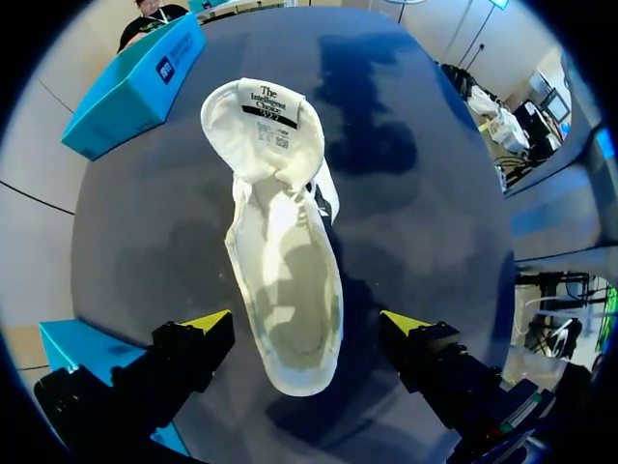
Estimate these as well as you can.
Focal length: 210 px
* **range delta the spot at (398, 147) minus the spot at (266, 83):** 18cm
* **estimated 3D distance, the spot at (398, 147) to the spot at (466, 339):** 31cm
* **the spot at (416, 248) depth from viewpoint:** 23cm
* **closest to lens, the spot at (404, 215) or the spot at (416, 330):** The spot at (416, 330)
